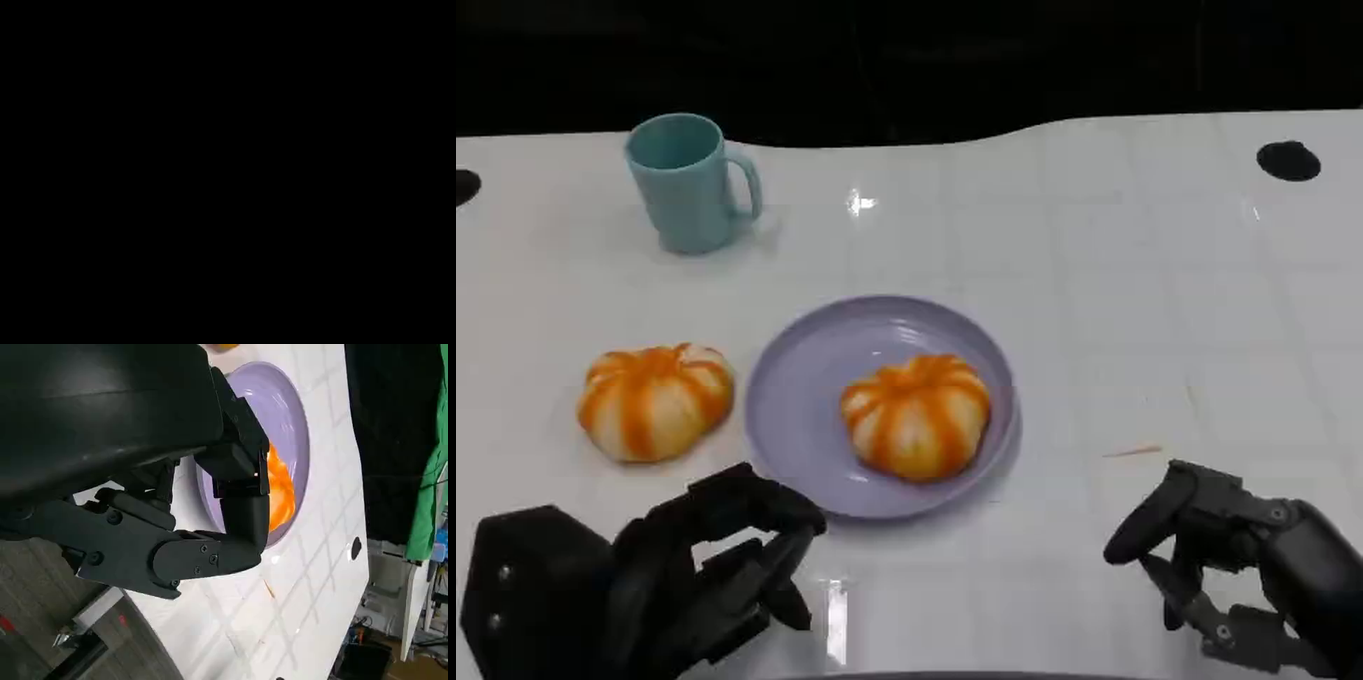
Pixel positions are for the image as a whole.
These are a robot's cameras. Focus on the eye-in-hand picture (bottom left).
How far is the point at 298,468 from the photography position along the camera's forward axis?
0.383m

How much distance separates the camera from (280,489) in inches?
12.45

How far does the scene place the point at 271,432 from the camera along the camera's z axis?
343 millimetres

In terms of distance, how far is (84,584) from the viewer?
86.7cm

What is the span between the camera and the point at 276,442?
353 millimetres
